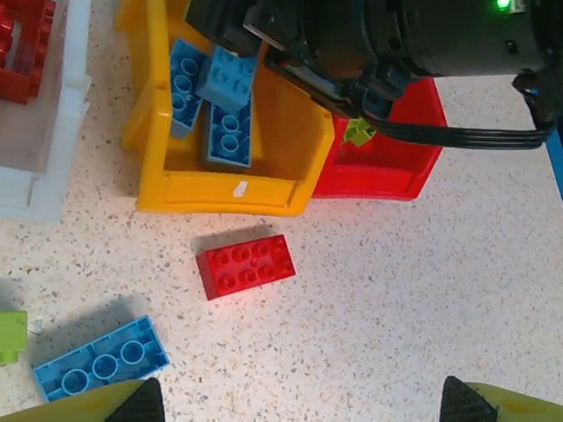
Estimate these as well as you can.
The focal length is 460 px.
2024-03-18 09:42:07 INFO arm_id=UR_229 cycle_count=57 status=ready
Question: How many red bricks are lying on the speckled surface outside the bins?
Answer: There is one red brick lying on the speckled surface outside the bins.

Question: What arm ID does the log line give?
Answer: The arm ID in the log line is UR_229.

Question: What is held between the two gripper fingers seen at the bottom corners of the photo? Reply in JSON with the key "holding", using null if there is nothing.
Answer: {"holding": null}

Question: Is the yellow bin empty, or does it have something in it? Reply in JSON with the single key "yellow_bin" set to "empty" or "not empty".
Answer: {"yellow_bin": "not empty"}

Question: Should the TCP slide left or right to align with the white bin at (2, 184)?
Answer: Left.

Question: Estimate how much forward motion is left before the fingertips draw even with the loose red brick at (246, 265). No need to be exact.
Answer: 20 cm.

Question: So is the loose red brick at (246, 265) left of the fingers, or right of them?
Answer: Left.

